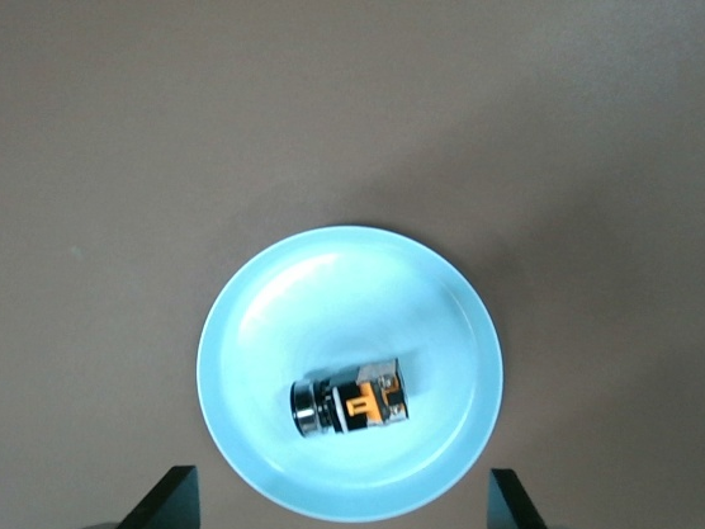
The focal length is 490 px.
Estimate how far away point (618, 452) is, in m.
0.320
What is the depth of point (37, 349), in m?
0.316
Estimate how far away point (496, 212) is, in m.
0.296
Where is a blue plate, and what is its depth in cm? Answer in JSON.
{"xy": [332, 298], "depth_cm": 30.0}
